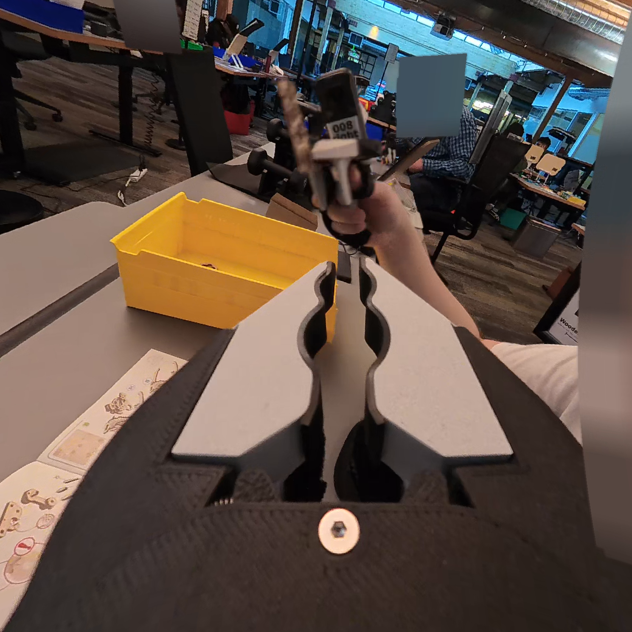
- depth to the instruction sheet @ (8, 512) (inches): 11.0
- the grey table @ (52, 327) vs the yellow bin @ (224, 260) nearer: grey table
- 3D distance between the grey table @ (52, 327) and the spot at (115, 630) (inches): 19.0
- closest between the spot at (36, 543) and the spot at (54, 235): spot at (36, 543)
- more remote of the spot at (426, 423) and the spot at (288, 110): spot at (288, 110)
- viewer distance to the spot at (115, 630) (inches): 1.8
